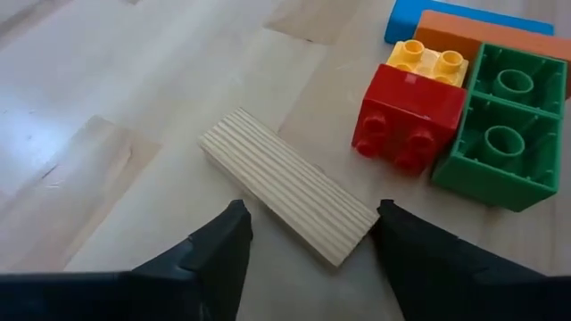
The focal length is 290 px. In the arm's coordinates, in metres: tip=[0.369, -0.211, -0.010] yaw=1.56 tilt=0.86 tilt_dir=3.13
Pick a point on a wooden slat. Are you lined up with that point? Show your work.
Wooden slat: pixel (326, 215)
Where the gripper would land, going straight down: (314, 213)
Error right in the picture ≈ 0.003 m
Error up in the picture ≈ -0.003 m
Picture right, in the arm's axes = (cos(yaw), sin(yaw)) = (cos(1.56), sin(1.56)) = (0.011, 1.000)
Picture up, in the arm's axes = (-sin(yaw), cos(yaw)) = (-1.000, 0.011)
Move = error right * picture right + error up * picture up = 0.003 * (0.011, 1.000) + (-0.003) * (-1.000, 0.011) = (0.003, 0.003) m
New position = tip + move = (0.369, -0.211) + (0.003, 0.003) = (0.372, -0.208) m
Distance to move = sqrt(0.003^2 + 0.003^2) = 0.004 m
Lined up (within 0.02 m)? 0.004 < 0.02, so yes
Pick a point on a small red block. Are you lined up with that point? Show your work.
Small red block: pixel (411, 107)
Where the gripper would land, going straight down: (314, 213)
Error right in the picture ≈ 0.032 m
Error up in the picture ≈ 0.027 m
Picture right, in the arm's axes = (cos(yaw), sin(yaw)) = (cos(1.56), sin(1.56)) = (0.011, 1.000)
Picture up, in the arm's axes = (-sin(yaw), cos(yaw)) = (-1.000, 0.011)
Move = error right * picture right + error up * picture up = 0.032 * (0.011, 1.000) + 0.027 * (-1.000, 0.011) = (-0.027, 0.032) m
New position = tip + move = (0.369, -0.211) + (-0.027, 0.032) = (0.342, -0.179) m
Distance to move = sqrt((-0.027)^2 + 0.032^2) = 0.042 m
Lined up (within 0.02 m)? 0.042 >= 0.02, so no
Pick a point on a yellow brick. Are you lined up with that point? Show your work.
Yellow brick: pixel (442, 66)
Where the gripper would land, going straight down: (314, 213)
Error right in the picture ≈ 0.052 m
Error up in the picture ≈ 0.056 m
Picture right, in the arm's axes = (cos(yaw), sin(yaw)) = (cos(1.56), sin(1.56)) = (0.011, 1.000)
Picture up, in the arm's axes = (-sin(yaw), cos(yaw)) = (-1.000, 0.011)
Move = error right * picture right + error up * picture up = 0.052 * (0.011, 1.000) + 0.056 * (-1.000, 0.011) = (-0.055, 0.053) m
New position = tip + move = (0.369, -0.211) + (-0.055, 0.053) = (0.314, -0.158) m
Distance to move = sqrt((-0.055)^2 + 0.053^2) = 0.076 m
Lined up (within 0.02 m)? 0.076 >= 0.02, so no
